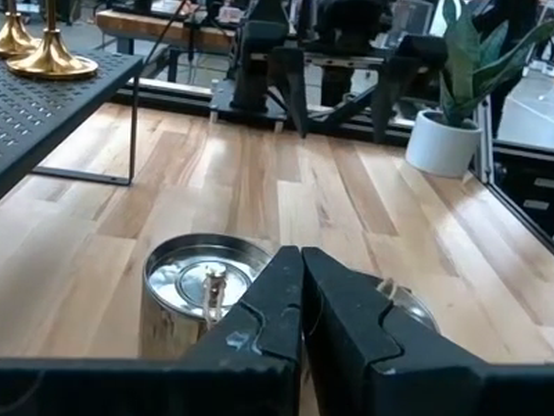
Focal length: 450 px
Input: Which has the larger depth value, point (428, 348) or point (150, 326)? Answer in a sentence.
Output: The farther one is point (150, 326).
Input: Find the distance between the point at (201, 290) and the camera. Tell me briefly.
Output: Roughly 227mm.
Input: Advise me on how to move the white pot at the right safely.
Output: Hold it by its sides, upright
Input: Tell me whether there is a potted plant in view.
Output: Yes, there is
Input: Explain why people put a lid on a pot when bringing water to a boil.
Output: A lid traps heat and steam, so the water boils faster.
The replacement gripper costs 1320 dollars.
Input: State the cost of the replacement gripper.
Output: 1320 dollars
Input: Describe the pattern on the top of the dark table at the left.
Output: Rows of small perforated holes
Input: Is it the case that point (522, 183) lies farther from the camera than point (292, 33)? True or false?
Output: true
